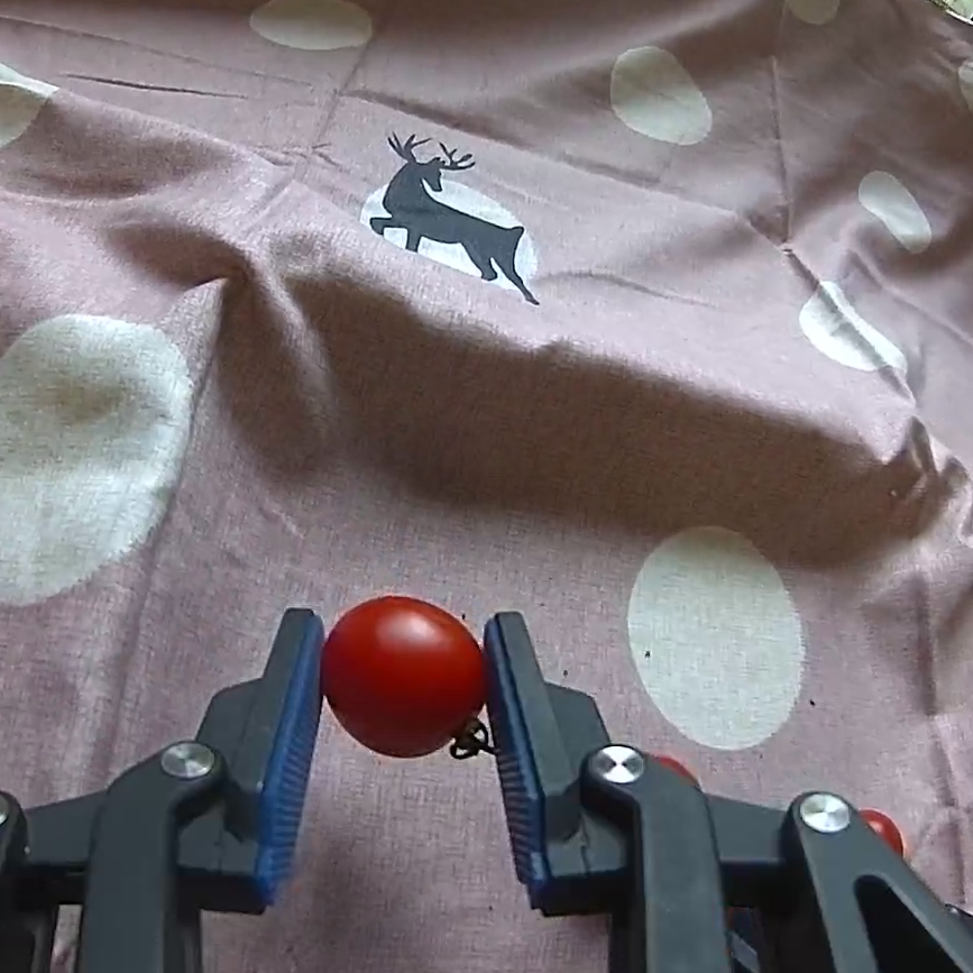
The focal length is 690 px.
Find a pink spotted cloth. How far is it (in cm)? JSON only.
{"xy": [31, 346], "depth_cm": 14.3}
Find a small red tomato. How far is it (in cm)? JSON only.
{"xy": [400, 666], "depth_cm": 10.5}
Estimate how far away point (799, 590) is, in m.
0.198
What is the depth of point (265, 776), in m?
0.077
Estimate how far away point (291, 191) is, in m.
0.196
